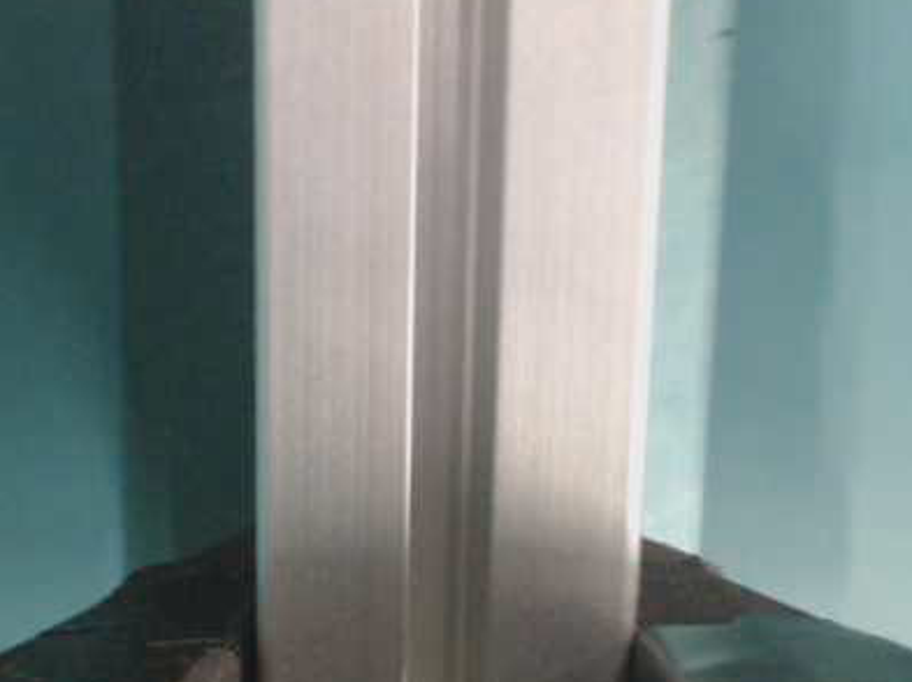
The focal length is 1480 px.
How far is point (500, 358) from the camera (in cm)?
10.7
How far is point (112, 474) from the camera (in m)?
0.15
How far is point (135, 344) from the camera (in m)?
0.15
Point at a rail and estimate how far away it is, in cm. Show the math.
Pixel: (449, 402)
Edge pixels: (261, 461), (641, 461)
Size in pixels = 641 - 261 = 380 px
Actual size ~ 2.8 cm
Distance = focal length * actual size / size in pixels = 1480 * 2.8 / 380 = 10.9 cm
